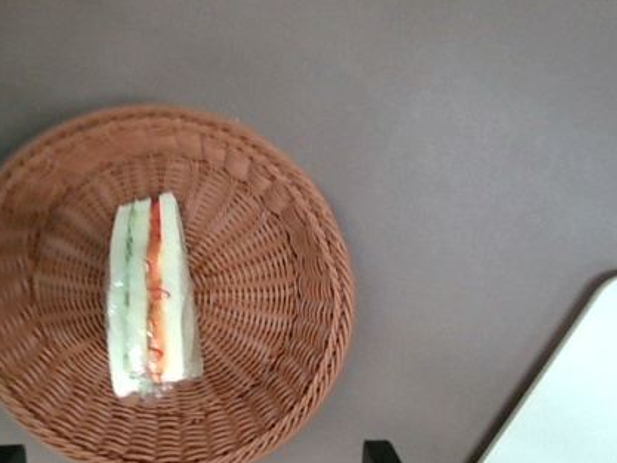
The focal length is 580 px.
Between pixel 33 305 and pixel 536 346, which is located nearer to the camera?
pixel 33 305

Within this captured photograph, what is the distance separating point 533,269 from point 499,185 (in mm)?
79

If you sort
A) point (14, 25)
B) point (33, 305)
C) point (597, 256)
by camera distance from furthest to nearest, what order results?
point (597, 256) > point (33, 305) > point (14, 25)

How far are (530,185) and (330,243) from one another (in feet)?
0.595

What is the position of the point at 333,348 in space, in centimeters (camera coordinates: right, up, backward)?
(1.8, -8.8, -43.0)

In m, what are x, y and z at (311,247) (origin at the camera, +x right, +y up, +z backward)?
(0.002, -0.013, -0.432)

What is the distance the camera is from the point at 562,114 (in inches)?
18.59

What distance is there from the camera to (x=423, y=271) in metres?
0.487

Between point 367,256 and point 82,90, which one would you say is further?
point 367,256

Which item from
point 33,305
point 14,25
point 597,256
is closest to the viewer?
point 14,25

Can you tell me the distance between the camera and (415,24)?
449 millimetres

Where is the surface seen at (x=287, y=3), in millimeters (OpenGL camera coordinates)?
(-16, 170, -438)

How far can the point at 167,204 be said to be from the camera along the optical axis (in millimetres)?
416

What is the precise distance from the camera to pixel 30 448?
486 millimetres

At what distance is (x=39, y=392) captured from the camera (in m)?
0.441

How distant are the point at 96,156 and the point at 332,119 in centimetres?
18.1

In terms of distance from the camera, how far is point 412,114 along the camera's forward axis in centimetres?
46.2

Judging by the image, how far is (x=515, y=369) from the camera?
51.1 centimetres

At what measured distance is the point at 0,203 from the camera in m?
0.391

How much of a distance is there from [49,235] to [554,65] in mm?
416

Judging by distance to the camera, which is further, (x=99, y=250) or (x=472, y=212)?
(x=472, y=212)

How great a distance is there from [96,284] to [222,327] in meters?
0.107

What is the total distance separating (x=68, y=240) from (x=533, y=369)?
410 millimetres
